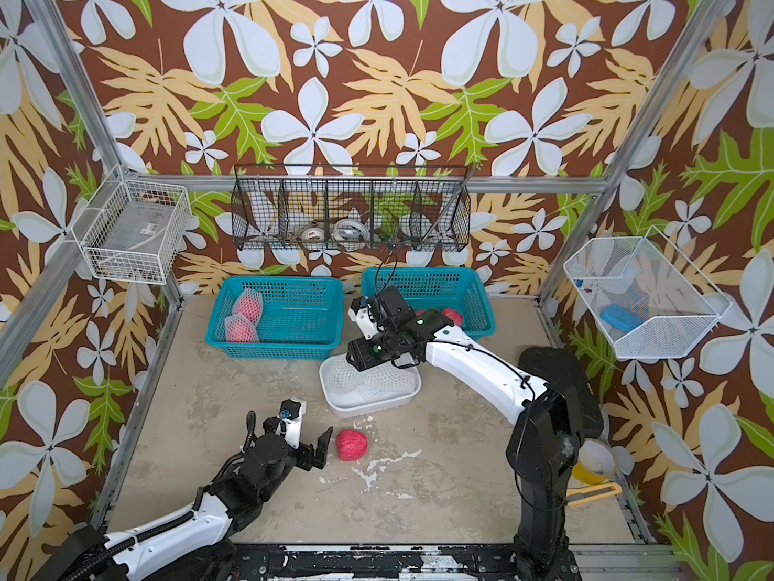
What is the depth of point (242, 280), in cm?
114.4
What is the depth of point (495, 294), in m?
1.268
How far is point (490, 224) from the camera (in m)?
1.067
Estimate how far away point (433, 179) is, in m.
0.951
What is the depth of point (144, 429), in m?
0.952
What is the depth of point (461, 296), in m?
1.198
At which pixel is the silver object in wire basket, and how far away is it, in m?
(351, 230), 0.989 m
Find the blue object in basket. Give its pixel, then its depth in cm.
(620, 318), 80.2 cm
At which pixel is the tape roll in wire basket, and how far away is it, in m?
(309, 234), 0.979 m
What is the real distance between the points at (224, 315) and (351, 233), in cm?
42.0
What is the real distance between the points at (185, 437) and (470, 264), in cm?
93.9
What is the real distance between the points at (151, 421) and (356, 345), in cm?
57.4
